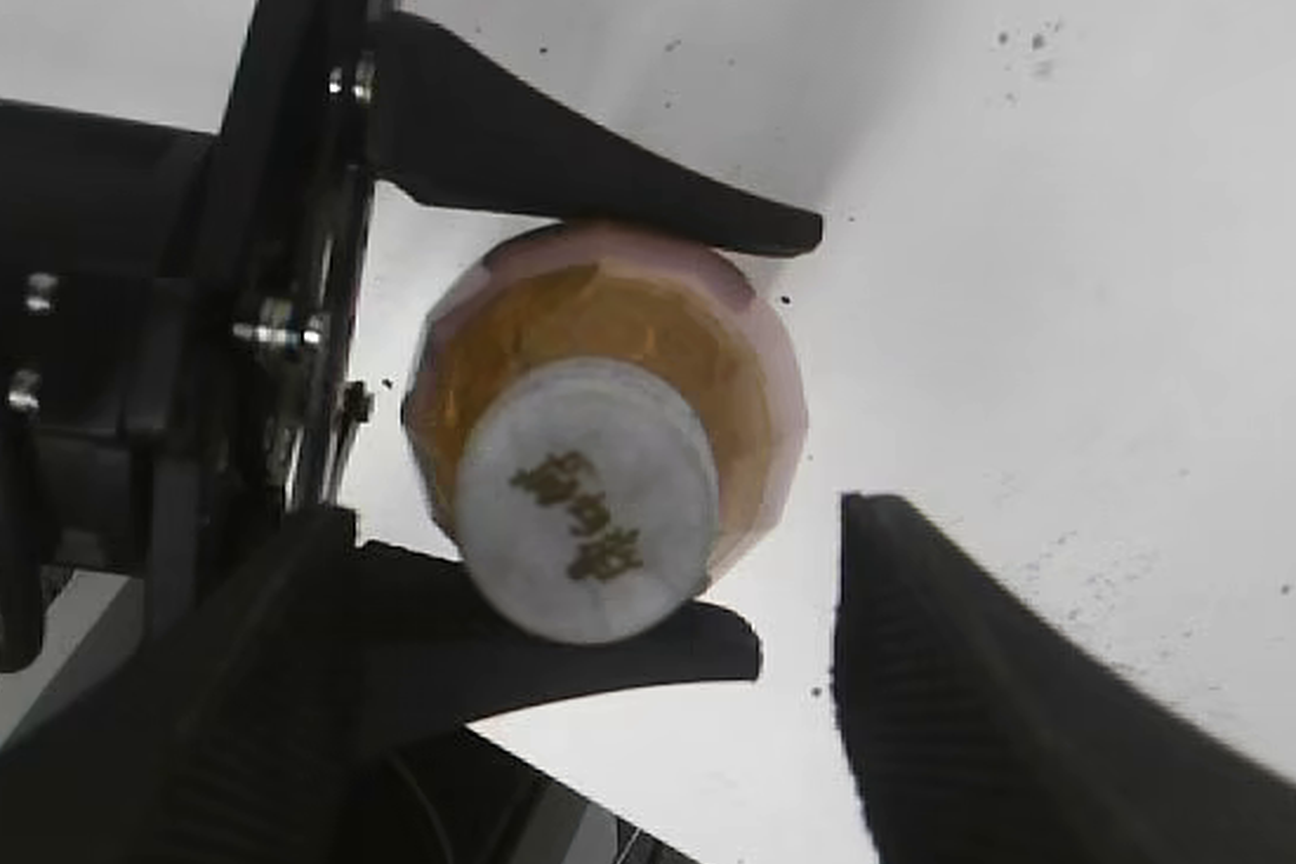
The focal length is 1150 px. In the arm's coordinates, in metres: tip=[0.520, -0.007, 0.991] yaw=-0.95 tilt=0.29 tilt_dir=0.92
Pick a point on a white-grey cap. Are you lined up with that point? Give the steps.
White-grey cap: pixel (587, 497)
Going straight down, the gripper lands at: (600, 586)
Gap right in the image ~ -0.001 m
Gap up in the image ~ 0.009 m
Image right, in the arm's axes = (cos(yaw), sin(yaw)) = (cos(-0.95), sin(-0.95)) = (0.582, -0.813)
Image up, in the arm's axes = (-sin(yaw), cos(yaw)) = (0.813, 0.582)
Move = gap right * image right + gap up * image up = -0.001 * (0.582, -0.813) + 0.009 * (0.813, 0.582) = (0.007, 0.006) m
New position = tip + move = (0.520, -0.007) + (0.007, 0.006) = (0.527, -0.001) m
Length of the move = sqrt(0.007**2 + 0.006**2) = 0.009 m
Lined up (within 0.02 m)? 0.009 < 0.02, so yes
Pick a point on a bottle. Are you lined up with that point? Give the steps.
Bottle: pixel (602, 413)
Going straight down, the gripper lands at: (600, 586)
Gap right in the image ~ 0.001 m
Gap up in the image ~ 0.018 m
Image right, in the arm's axes = (cos(yaw), sin(yaw)) = (cos(-0.95), sin(-0.95)) = (0.582, -0.813)
Image up, in the arm's axes = (-sin(yaw), cos(yaw)) = (0.813, 0.582)
Move = gap right * image right + gap up * image up = 0.001 * (0.582, -0.813) + 0.018 * (0.813, 0.582) = (0.015, 0.010) m
New position = tip + move = (0.520, -0.007) + (0.015, 0.010) = (0.535, 0.003) m
Length of the move = sqrt(0.015**2 + 0.010**2) = 0.018 m
Lined up (within 0.02 m)? 0.018 < 0.02, so yes
